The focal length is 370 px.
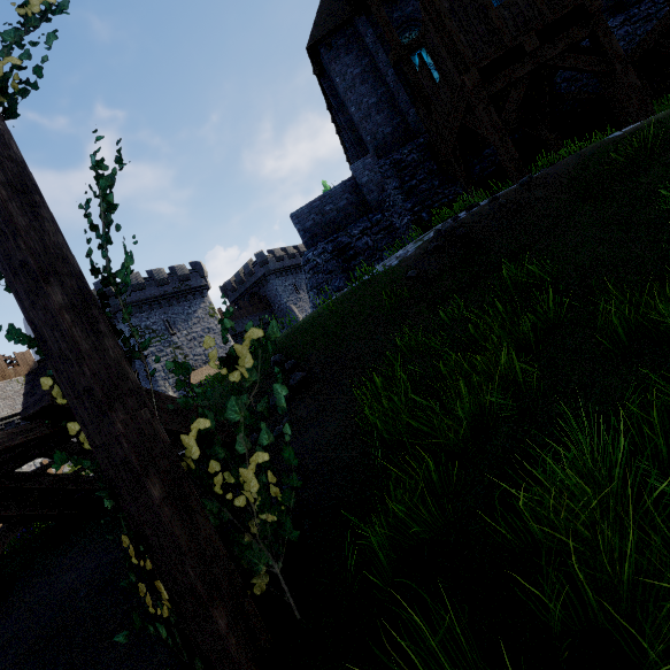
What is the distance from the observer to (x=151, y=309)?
36659 mm

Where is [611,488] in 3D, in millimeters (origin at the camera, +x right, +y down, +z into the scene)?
(1667, 928, 2227)

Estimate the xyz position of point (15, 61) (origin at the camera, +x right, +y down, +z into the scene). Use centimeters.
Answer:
(-241, -206, 276)

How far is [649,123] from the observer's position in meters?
5.93

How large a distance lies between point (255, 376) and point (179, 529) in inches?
42.2

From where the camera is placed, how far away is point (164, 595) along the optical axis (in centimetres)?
223

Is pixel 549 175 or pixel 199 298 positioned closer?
pixel 549 175

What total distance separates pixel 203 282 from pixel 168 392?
13.4m

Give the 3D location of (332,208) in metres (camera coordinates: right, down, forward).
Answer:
(-0.11, -5.61, 16.36)

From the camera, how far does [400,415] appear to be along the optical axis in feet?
13.1

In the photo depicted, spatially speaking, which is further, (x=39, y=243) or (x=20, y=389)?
(x=20, y=389)

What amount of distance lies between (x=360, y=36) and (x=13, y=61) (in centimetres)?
1799

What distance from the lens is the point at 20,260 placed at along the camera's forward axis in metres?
2.22

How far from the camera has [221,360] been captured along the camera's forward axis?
282 cm

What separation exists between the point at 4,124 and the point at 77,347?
1716 millimetres

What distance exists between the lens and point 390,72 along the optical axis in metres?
15.9

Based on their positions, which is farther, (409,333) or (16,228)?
(409,333)

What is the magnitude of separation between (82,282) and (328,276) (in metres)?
13.0

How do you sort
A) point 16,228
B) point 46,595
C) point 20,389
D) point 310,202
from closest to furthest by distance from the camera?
point 16,228
point 46,595
point 310,202
point 20,389

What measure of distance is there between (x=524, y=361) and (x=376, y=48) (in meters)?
17.4

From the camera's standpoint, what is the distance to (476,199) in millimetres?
10955

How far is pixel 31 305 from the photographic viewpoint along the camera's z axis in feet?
7.32

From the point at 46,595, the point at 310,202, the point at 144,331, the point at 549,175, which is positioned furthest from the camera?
the point at 144,331
